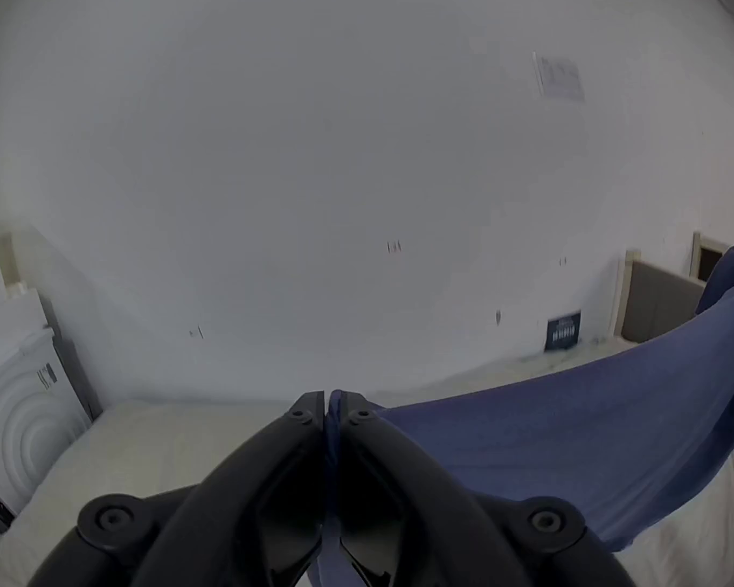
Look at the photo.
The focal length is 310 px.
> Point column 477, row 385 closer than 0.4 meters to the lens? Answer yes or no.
No.
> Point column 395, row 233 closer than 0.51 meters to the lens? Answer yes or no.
No.
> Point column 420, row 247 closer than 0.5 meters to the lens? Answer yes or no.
No.
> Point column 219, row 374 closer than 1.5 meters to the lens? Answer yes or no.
Yes.
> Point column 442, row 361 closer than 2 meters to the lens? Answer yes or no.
Yes.
